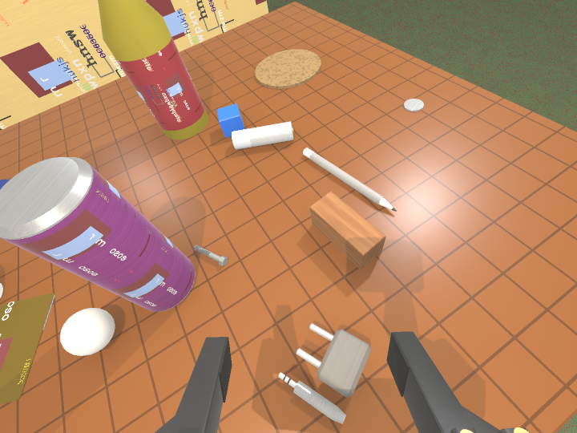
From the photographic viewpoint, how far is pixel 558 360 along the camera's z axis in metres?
0.18

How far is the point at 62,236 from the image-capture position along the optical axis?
0.14 m

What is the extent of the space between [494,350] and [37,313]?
1.220ft

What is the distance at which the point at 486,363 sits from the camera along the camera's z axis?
0.600 feet

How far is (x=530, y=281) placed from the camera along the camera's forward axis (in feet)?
0.68

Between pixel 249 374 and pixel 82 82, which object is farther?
pixel 82 82

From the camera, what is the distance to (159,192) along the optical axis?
0.32 m

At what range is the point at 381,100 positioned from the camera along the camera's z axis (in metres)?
0.35

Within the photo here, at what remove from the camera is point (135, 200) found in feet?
1.04

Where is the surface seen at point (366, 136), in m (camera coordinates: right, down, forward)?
(0.088, -0.090, 0.316)

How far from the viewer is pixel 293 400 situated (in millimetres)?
188

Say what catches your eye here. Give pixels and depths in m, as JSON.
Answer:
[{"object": "plug", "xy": [315, 399], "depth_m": 0.179}, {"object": "bolt", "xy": [211, 255], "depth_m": 0.253}, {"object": "block", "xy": [347, 229], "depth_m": 0.221}, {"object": "can", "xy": [93, 232], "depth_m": 0.148}, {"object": "ball", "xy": [87, 331], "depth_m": 0.205}, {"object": "charger", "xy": [340, 360], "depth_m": 0.177}]

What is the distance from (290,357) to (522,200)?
0.777ft

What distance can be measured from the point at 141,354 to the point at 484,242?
0.950ft

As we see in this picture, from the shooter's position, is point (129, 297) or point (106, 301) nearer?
point (129, 297)

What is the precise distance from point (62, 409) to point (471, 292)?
316 mm

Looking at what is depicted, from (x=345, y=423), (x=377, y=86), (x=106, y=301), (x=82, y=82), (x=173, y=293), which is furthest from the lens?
(x=82, y=82)

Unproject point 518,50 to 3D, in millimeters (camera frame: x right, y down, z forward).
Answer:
(1100, -796, 1336)
